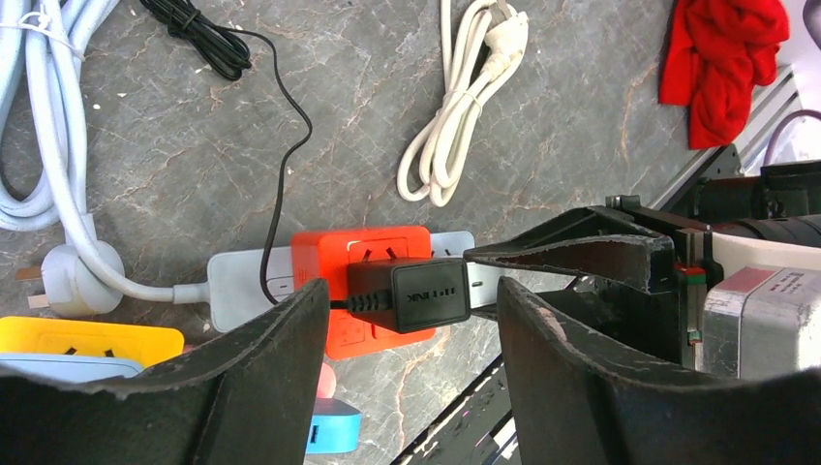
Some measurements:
From the wrist camera's view, which side of the white power strip faces toward the gripper: left or right?
[1] left [2] right
[2]
From the camera's view, the plug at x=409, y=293 is not on which side of the white power strip: right or left?
[1] right [2] left
[2]
